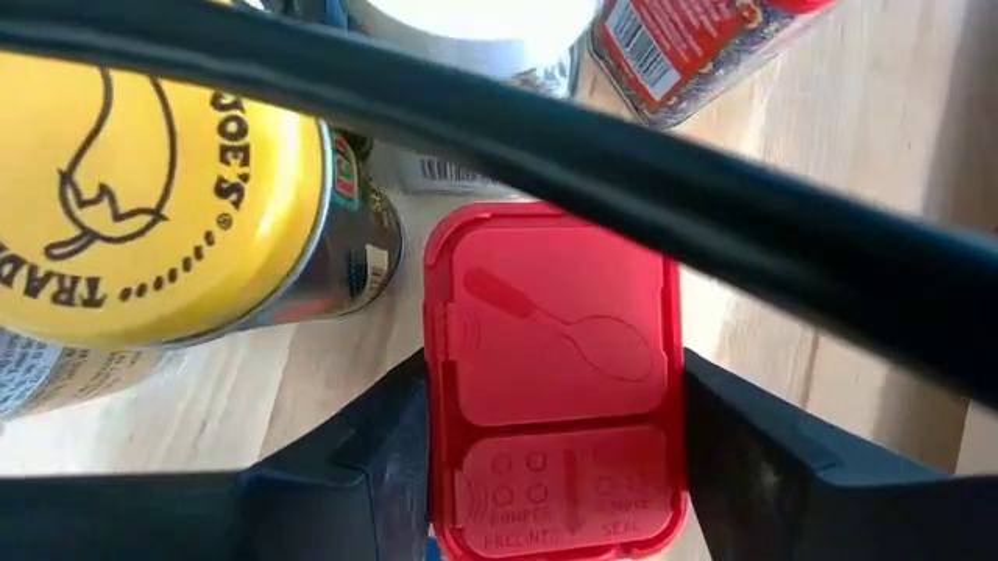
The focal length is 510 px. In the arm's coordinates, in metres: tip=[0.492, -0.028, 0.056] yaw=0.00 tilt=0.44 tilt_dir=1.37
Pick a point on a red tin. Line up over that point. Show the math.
Red tin: pixel (554, 328)
Spot straight below the gripper: (557, 369)
Error right in the image ≈ -0.006 m
Error up in the image ≈ 0.009 m
Image right, in the arm's axes = (cos(yaw), sin(yaw)) = (cos(0.00), sin(0.00)) = (1.000, 0.000)
Image up, in the arm's axes = (-sin(yaw), cos(yaw)) = (0.000, 1.000)
Move = error right × image right + error up × image up = -0.006 × (1.000, 0.000) + 0.009 × (0.000, 1.000) = (-0.006, 0.009) m
New position = tip + move = (0.492, -0.028) + (-0.006, 0.009) = (0.486, -0.019) m
Length of the move = √((-0.006)² + 0.009²) = 0.011 m
Already lined up (within 0.02 m)? 0.011 < 0.02, so yes
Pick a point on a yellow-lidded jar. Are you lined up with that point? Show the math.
Yellow-lidded jar: pixel (147, 187)
Spot straight below the gripper: (557, 369)
Error right in the image ≈ -0.055 m
Error up in the image ≈ 0.025 m
Image right, in the arm's axes = (cos(yaw), sin(yaw)) = (cos(0.00), sin(0.00)) = (1.000, 0.000)
Image up, in the arm's axes = (-sin(yaw), cos(yaw)) = (0.000, 1.000)
Move = error right × image right + error up × image up = -0.055 × (1.000, 0.000) + 0.025 × (0.000, 1.000) = (-0.055, 0.025) m
New position = tip + move = (0.492, -0.028) + (-0.055, 0.025) = (0.437, -0.003) m
Length of the move = √((-0.055)² + 0.025²) = 0.060 m
Lined up (within 0.02 m)? 0.060 ≥ 0.02, so no
